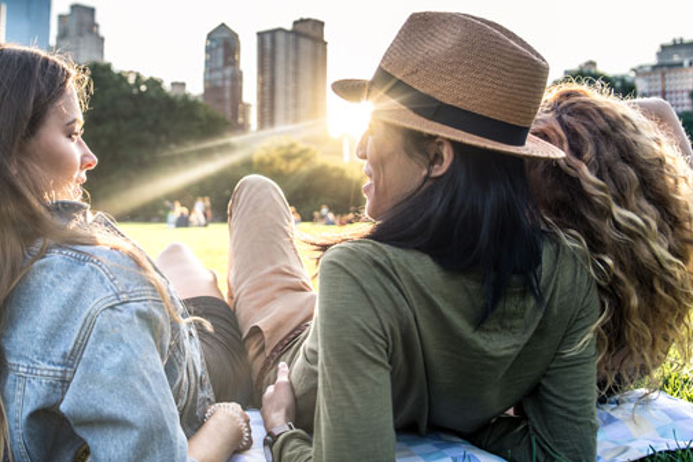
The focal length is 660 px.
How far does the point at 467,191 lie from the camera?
193 cm

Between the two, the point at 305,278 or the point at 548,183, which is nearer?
the point at 548,183

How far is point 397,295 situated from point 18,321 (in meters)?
1.04

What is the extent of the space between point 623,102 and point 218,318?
6.39ft

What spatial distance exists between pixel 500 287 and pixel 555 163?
24.7 inches

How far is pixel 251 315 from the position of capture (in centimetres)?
317

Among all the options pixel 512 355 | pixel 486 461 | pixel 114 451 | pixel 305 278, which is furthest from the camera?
pixel 305 278

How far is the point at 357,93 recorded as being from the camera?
244cm

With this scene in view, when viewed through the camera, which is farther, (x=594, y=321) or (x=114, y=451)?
(x=594, y=321)

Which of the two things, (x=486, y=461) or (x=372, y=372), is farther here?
(x=486, y=461)

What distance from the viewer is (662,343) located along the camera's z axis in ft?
8.64

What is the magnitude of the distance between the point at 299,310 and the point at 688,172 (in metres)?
1.66

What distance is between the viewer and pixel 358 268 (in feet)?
6.06

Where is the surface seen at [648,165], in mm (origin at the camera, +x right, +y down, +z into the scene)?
(1071, -244, 2496)

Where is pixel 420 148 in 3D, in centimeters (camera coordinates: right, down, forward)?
(22, -25, 203)

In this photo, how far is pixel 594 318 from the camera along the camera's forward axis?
2.26 meters

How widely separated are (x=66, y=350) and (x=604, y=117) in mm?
1983

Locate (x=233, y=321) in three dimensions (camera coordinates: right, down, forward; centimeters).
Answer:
(-54, 43, 315)

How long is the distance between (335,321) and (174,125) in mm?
53211

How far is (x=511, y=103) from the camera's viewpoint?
1.92 m

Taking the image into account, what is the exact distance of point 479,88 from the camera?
6.29 feet

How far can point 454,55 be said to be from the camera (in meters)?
1.94

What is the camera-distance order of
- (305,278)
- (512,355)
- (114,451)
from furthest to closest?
(305,278) > (512,355) > (114,451)
